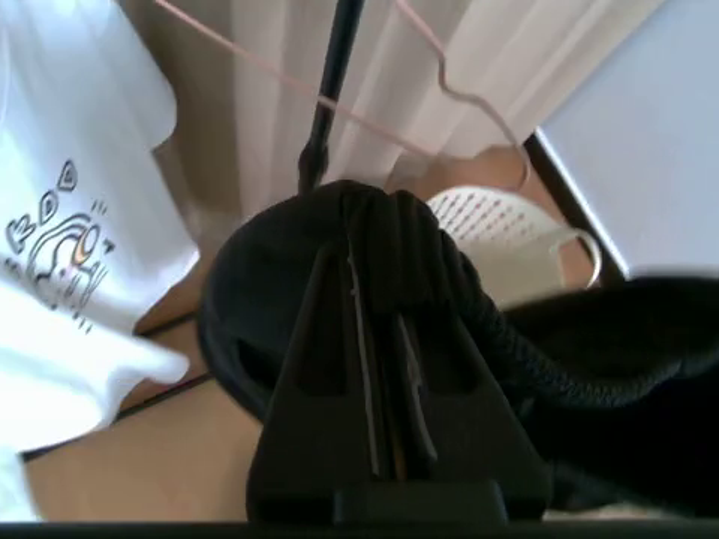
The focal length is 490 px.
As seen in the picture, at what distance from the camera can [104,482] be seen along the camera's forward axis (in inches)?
43.30

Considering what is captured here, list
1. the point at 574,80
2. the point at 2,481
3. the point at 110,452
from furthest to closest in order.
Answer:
the point at 574,80, the point at 110,452, the point at 2,481

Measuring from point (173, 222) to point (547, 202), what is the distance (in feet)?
4.038

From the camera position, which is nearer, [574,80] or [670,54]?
[670,54]

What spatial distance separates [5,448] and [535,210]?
3.660ft

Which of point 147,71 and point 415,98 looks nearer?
point 147,71

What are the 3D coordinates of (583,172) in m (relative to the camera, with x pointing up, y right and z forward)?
(0.287, 0.663, 1.485)

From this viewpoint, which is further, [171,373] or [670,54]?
[670,54]

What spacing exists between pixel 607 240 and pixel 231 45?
1.286m

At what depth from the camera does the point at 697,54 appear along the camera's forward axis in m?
1.090

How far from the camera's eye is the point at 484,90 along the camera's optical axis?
1159 millimetres

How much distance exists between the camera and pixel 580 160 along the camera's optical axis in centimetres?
147.9

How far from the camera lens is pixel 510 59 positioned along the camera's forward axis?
1059 millimetres

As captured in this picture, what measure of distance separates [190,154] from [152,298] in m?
0.285

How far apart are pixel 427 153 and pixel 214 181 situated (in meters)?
0.676

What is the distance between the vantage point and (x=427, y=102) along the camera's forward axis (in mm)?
1034

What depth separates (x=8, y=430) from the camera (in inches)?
17.29

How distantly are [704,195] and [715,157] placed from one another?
3.70 inches

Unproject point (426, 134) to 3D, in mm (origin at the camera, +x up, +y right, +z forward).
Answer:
(348, 170, 1268)

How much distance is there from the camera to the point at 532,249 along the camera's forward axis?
1.260 m

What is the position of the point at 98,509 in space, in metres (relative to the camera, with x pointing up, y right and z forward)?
(-0.553, -0.600, 1.080)

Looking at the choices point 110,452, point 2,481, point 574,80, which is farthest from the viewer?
point 574,80

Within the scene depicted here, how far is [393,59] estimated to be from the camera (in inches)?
34.68
